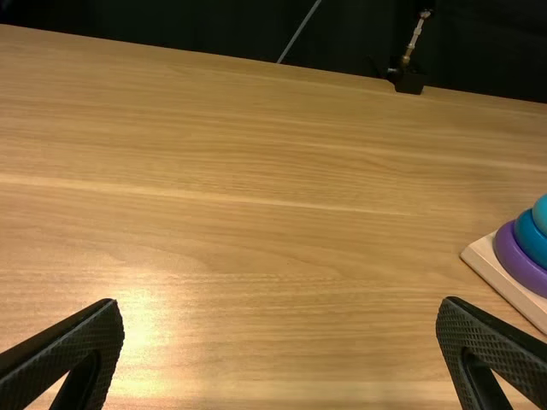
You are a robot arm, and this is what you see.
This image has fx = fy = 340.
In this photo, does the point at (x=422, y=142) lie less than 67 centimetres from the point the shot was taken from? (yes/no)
Yes
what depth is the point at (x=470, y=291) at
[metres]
It's about 0.272 metres away.
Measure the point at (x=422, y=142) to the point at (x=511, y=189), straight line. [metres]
Looks like 0.119 metres.
